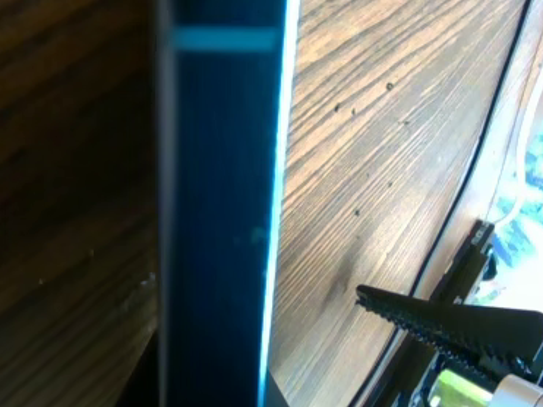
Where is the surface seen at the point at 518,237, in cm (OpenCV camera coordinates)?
(51.6, 7.1, 107.6)

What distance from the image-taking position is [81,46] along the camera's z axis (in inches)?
2.91

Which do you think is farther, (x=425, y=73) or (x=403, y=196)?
(x=403, y=196)

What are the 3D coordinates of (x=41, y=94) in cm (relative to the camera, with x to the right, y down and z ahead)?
(-3.7, -1.7, 7.1)

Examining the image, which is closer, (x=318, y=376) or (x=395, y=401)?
(x=318, y=376)

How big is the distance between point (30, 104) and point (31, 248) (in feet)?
0.09

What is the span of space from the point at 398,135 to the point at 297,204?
8.7 centimetres

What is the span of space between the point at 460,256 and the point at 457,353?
336mm

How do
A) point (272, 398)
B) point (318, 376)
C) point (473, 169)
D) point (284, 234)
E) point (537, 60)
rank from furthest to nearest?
point (537, 60) > point (473, 169) > point (318, 376) > point (284, 234) > point (272, 398)

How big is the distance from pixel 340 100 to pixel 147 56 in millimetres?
89

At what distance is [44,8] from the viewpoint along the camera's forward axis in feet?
0.22

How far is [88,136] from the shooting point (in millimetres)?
82

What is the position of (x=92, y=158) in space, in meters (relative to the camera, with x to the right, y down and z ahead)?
(-0.033, -0.008, 0.085)

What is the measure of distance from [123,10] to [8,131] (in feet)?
0.09

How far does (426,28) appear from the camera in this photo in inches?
8.15

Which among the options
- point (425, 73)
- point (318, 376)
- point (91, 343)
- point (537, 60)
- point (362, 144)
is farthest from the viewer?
point (537, 60)

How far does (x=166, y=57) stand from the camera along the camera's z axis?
44 millimetres

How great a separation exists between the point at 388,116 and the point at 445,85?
7.3 centimetres

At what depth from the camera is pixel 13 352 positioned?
8.6 centimetres

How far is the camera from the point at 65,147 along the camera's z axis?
0.259 feet

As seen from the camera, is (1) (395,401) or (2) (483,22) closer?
(2) (483,22)

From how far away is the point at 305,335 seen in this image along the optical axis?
8.92 inches

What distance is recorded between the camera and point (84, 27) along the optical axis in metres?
0.07
